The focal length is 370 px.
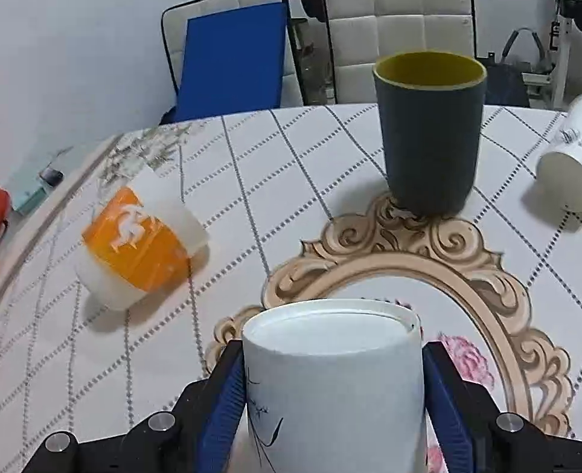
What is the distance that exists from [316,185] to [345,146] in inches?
2.00

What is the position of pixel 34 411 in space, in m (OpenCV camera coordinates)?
(-0.167, 0.106, 0.176)

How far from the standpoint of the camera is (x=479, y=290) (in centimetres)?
16.9

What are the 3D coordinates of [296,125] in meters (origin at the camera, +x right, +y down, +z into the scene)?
(0.003, -0.100, 0.326)

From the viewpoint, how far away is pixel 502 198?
0.685 feet

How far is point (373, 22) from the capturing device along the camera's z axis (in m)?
0.79

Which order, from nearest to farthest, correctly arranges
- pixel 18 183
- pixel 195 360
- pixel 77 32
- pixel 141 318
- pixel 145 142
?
pixel 195 360 → pixel 141 318 → pixel 145 142 → pixel 18 183 → pixel 77 32

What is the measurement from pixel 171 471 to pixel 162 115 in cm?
116.6

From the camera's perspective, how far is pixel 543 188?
205 millimetres

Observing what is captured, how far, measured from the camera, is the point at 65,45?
0.68m

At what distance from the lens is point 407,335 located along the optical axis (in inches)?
3.63

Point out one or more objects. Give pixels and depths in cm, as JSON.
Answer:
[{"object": "white paper cup", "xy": [337, 453], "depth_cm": 8.2}, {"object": "tablecloth", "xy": [518, 321], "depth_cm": 15.1}, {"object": "orange-and-white cup", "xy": [138, 248], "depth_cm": 20.0}]

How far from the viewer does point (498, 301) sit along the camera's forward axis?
0.16 meters

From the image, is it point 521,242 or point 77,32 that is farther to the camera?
point 77,32

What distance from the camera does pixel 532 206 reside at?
19.8cm

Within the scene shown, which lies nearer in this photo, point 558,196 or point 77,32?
point 558,196

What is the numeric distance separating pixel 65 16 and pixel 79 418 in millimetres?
892

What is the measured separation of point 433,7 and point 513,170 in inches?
28.49
